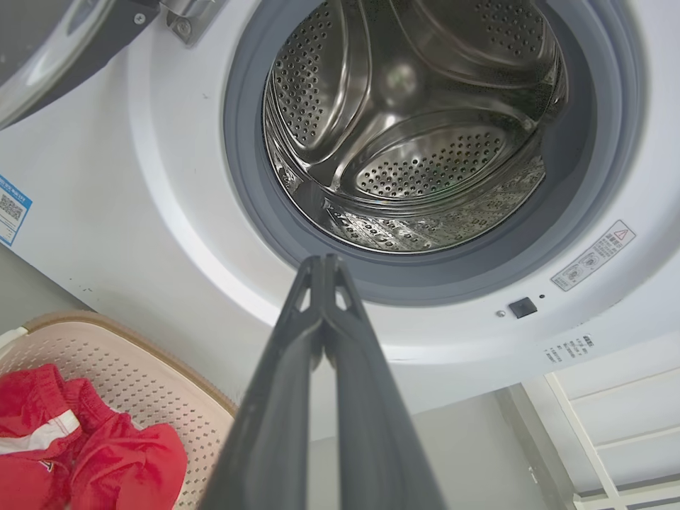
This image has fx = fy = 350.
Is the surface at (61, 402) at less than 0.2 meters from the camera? nope
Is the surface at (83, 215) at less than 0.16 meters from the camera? nope
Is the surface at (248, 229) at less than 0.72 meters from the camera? yep
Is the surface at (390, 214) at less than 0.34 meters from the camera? nope
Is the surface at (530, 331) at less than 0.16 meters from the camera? nope
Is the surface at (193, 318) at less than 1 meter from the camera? yep
